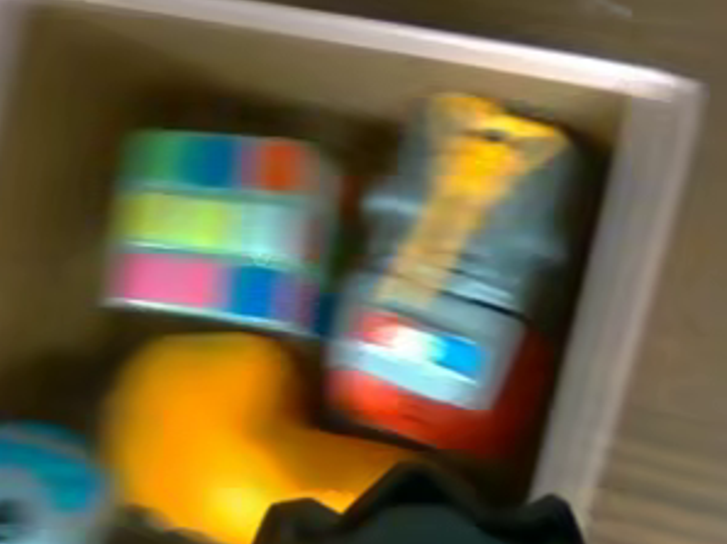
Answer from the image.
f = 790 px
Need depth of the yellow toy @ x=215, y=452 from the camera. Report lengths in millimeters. The yellow toy @ x=215, y=452 sits about 241 mm away.
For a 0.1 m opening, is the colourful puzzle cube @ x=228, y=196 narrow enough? yes
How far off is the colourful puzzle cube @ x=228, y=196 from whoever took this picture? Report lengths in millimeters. It's roughly 243 mm from the lens.
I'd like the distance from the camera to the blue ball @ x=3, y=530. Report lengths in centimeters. The blue ball @ x=3, y=530 sits about 22.3 cm away.
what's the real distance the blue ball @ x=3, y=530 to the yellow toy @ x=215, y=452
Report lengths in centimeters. Somewhere around 6.3 cm.
